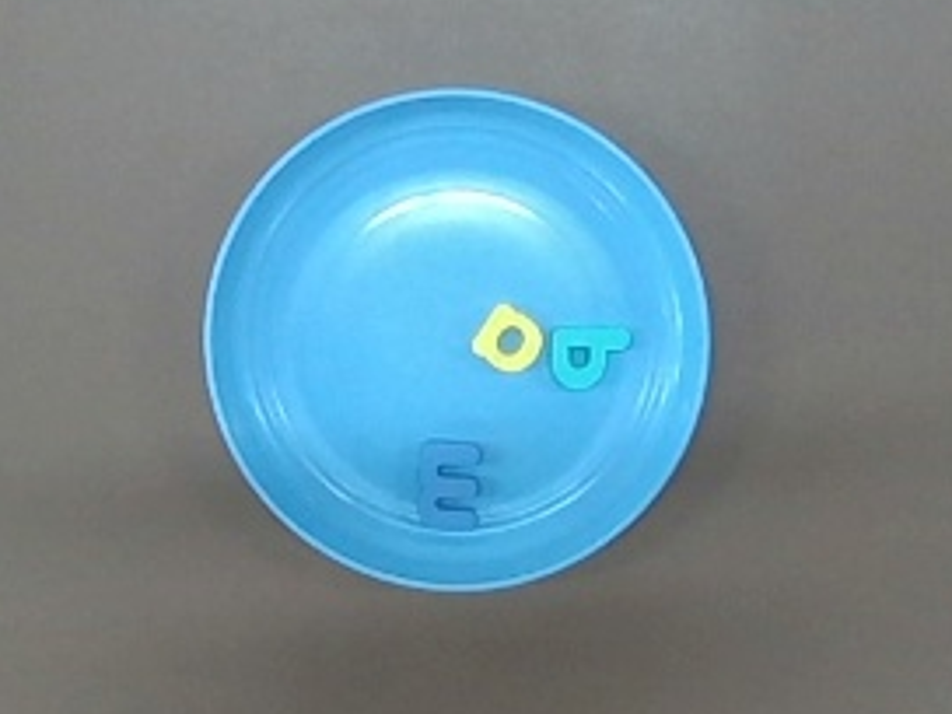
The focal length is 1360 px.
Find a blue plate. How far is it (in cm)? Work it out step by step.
Pixel: (456, 313)
Edges: (208, 339), (708, 339)
Apparent size = 708 - 208 = 500 px
True size ≈ 19.6 cm
Depth = focal length * true size / apparent size = 1360 * 19.6 / 500 = 53.3 cm
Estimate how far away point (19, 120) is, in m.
0.546
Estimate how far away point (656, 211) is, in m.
0.523
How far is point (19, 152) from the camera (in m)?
0.548
